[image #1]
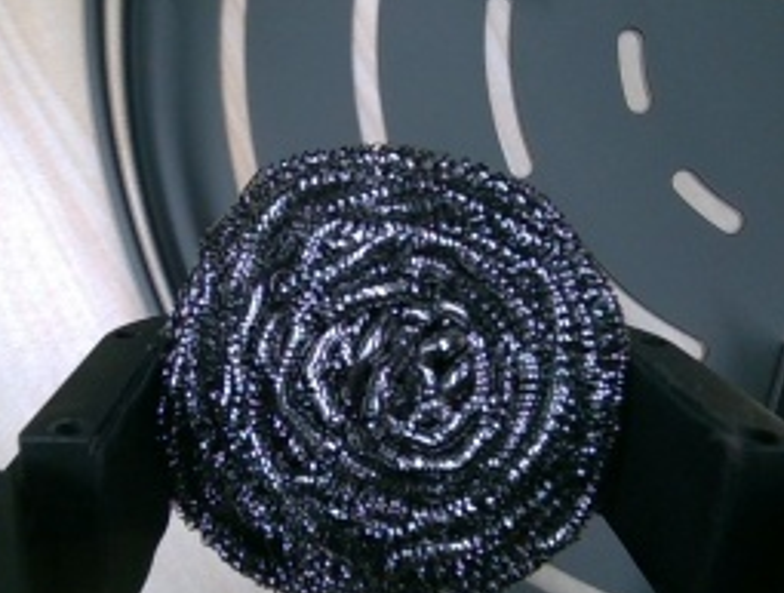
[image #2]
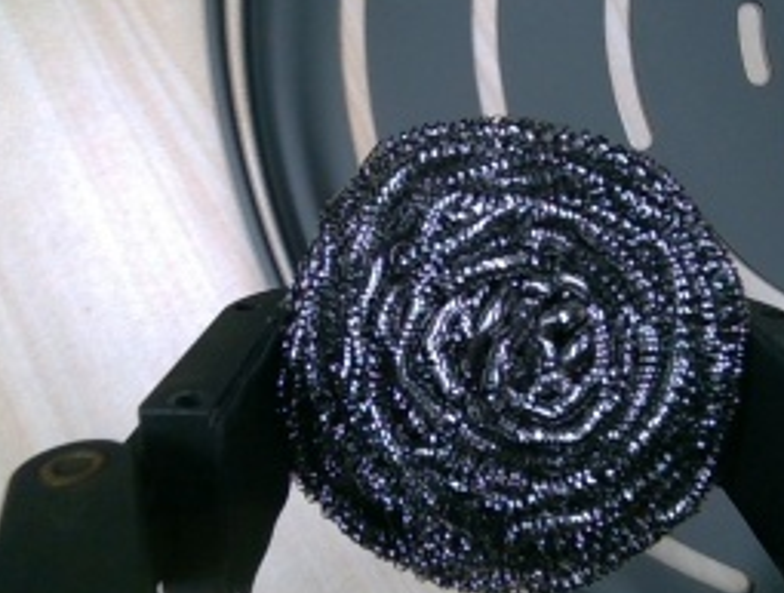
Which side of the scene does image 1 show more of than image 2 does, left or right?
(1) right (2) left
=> (1)
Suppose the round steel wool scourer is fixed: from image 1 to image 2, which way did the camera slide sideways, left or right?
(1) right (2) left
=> (2)
